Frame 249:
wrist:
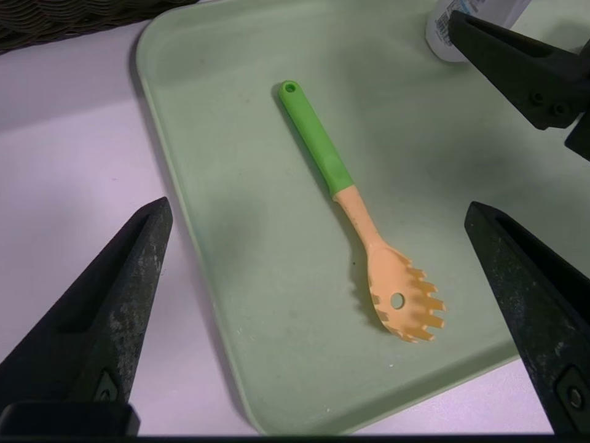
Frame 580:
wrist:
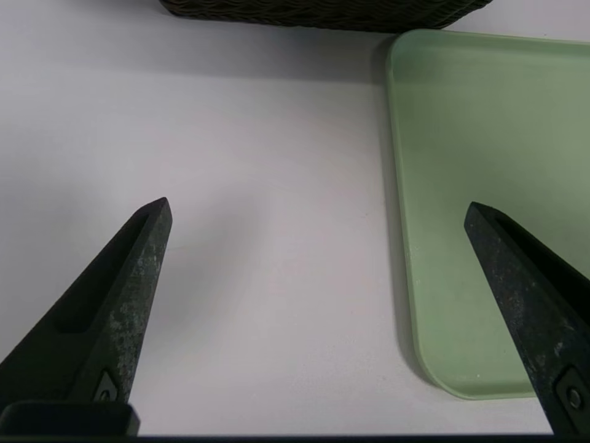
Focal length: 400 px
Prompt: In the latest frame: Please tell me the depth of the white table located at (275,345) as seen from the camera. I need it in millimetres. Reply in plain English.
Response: Roughly 239 millimeters.

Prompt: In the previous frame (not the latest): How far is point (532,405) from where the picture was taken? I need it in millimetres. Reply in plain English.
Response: 250 millimeters.

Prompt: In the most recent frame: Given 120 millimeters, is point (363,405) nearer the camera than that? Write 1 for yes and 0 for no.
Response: 0

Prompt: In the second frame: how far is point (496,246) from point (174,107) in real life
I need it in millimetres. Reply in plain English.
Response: ~234 millimeters

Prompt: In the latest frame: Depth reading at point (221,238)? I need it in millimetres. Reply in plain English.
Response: Point (221,238) sits about 253 millimeters away.

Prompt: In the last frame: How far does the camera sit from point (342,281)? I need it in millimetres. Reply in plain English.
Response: 257 millimeters.

